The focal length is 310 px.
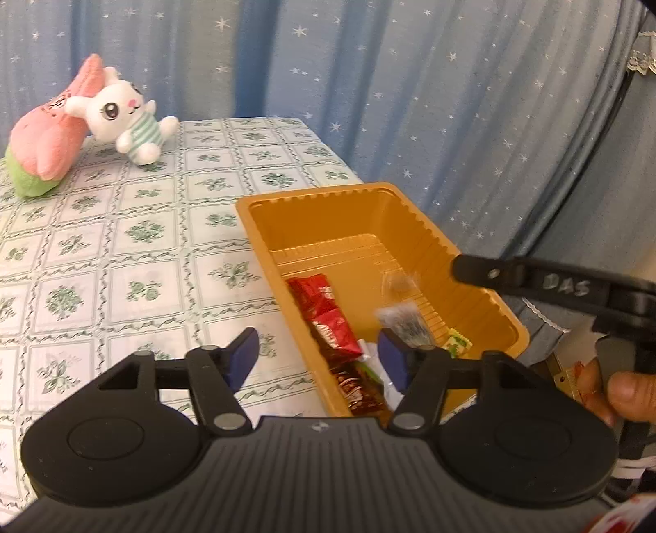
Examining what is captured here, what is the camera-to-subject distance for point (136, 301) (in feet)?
0.86

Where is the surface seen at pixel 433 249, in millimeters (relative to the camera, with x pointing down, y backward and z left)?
(-11, -335, -129)

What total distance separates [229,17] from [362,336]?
61.1 centimetres

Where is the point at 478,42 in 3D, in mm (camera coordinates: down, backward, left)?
(-534, -540, -390)

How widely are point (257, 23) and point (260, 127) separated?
266mm

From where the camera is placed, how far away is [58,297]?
23.7cm

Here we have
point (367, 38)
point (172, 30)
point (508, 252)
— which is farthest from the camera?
point (508, 252)

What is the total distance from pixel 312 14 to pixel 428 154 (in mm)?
482

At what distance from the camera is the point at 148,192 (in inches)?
14.86

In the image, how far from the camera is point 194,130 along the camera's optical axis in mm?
540

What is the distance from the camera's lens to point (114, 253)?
0.965ft

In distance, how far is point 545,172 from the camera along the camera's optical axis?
83.0 cm

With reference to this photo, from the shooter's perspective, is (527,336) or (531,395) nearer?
(531,395)

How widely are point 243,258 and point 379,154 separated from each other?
625mm

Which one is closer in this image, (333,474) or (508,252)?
(333,474)

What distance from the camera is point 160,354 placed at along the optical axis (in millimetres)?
234

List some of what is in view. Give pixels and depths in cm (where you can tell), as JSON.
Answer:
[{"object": "dark snack pouch", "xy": [404, 322]}, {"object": "white bunny plush", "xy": [127, 119], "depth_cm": 36.2}, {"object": "pink-green plush", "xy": [45, 144]}, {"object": "orange plastic tray", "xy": [414, 213], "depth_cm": 35.5}, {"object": "patterned tablecloth", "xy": [123, 246], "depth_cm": 30.3}]

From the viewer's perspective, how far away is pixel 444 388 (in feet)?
0.24
